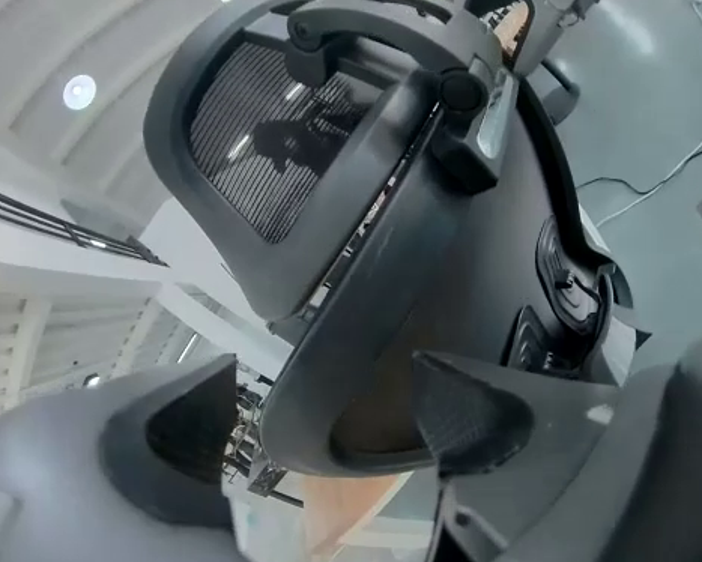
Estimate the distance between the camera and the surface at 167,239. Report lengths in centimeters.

Around 265 cm

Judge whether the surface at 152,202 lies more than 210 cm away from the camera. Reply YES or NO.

YES

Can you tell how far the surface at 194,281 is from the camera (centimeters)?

Around 276 cm

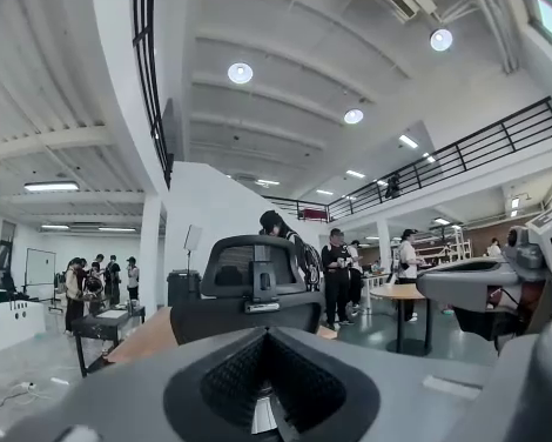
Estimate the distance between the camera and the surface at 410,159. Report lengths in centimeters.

Around 616 cm

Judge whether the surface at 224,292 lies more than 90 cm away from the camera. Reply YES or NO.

NO

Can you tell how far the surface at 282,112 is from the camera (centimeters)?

Around 516 cm

